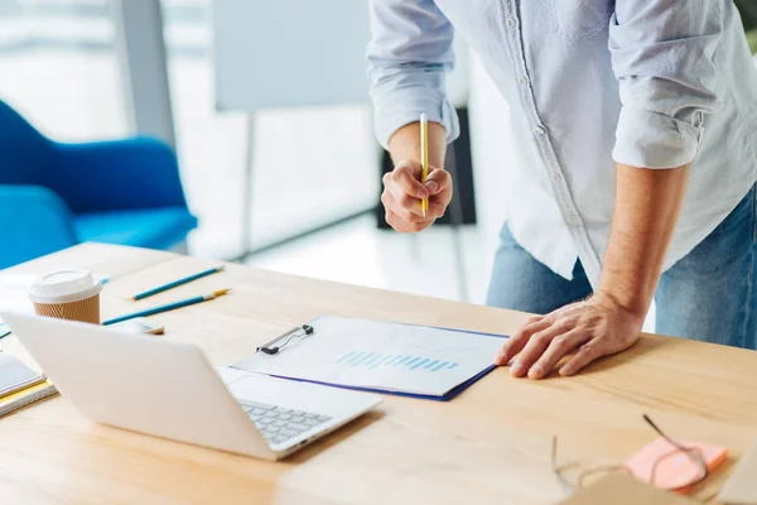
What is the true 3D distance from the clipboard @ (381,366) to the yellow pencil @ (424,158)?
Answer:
Best guess: 0.36 metres.
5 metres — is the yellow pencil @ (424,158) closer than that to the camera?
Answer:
yes
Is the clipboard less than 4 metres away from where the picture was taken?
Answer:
yes
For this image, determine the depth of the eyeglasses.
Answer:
1.56 metres, roughly.
